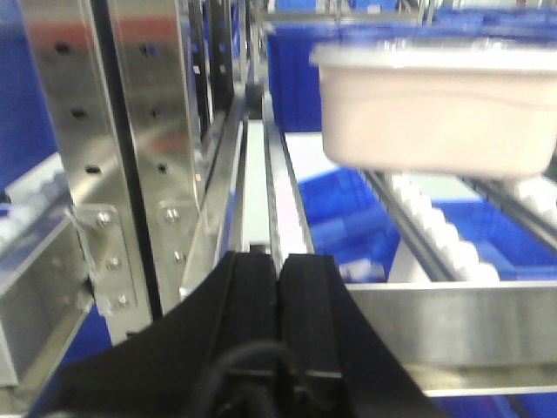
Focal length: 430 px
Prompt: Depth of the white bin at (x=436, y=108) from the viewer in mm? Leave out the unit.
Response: 512

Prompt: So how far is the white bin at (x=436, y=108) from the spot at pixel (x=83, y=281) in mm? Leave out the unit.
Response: 425

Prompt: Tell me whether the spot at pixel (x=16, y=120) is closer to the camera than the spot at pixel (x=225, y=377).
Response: Nope

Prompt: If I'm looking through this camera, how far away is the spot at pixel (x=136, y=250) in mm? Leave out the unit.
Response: 394

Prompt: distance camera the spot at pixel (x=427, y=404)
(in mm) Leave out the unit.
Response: 60

